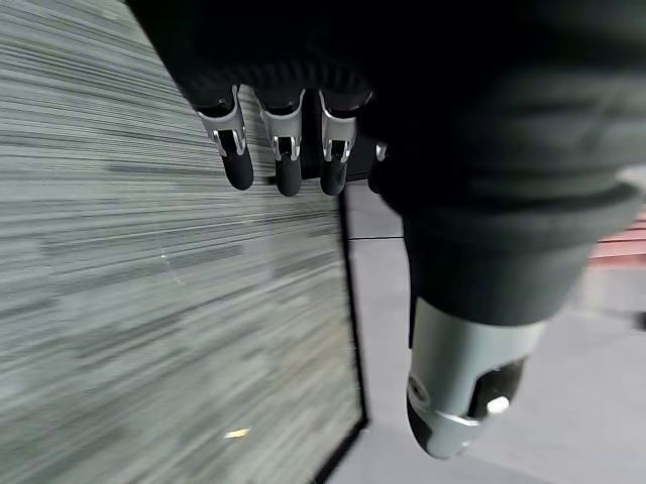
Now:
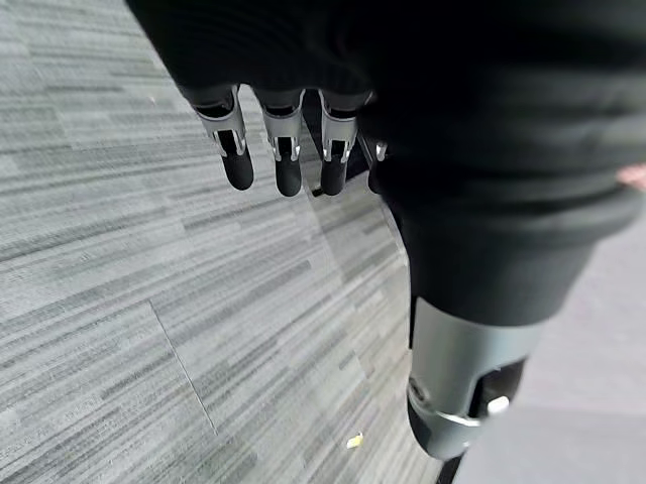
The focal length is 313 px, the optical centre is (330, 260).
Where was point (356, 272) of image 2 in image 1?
[288, 271]
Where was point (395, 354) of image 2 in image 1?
[303, 357]
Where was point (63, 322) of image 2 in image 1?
out of view
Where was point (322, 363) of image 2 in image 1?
[226, 350]
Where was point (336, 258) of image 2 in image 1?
[272, 251]
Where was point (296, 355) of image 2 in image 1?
[200, 335]
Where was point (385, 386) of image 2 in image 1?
[285, 386]
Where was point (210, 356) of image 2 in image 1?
[100, 315]
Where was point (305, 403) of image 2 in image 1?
[195, 386]
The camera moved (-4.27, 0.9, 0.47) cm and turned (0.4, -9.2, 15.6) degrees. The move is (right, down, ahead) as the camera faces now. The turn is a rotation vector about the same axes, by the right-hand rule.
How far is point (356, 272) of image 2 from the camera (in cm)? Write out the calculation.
In image 1: (288, 271)
Lens distortion: small
With the camera's turn undone = (288, 271) rotated by (-0.4, 9.2, -15.6) degrees = (343, 277)
Disparity in x = 343 - 356 = -13 px
Pixels from centre = 343 - 330 = 13 px
Depth = (focal length * move right - pixels from centre * move ahead) / disparity = (313 * (-4.27) - 13 * 0.47) / (-13) = (-1336.51 - 6.11) / (-13) = -1342.62 / (-13) = 103.3 cm
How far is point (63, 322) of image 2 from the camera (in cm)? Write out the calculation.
In image 1: out of view, so can't triangulate
Depth by eye ~ 47.7 cm
